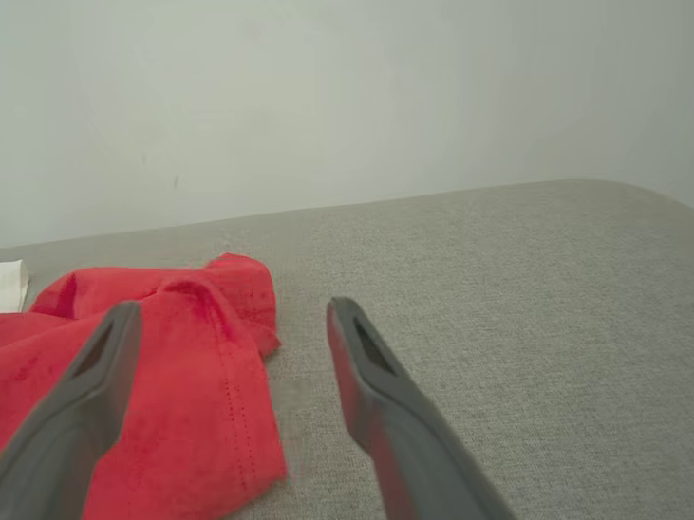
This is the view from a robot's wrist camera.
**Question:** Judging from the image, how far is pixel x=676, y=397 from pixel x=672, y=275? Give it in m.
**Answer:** 0.123

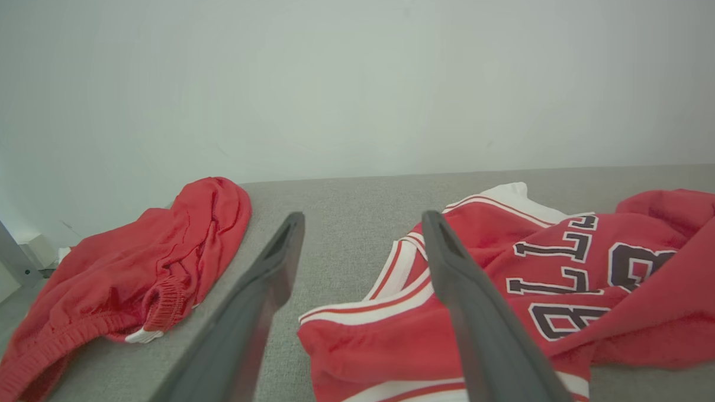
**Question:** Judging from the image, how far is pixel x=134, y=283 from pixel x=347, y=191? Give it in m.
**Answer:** 0.270

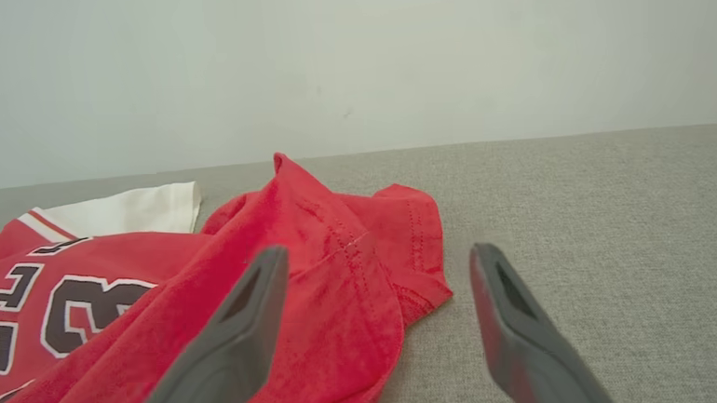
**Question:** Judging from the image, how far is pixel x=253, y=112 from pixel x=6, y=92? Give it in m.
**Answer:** 0.372

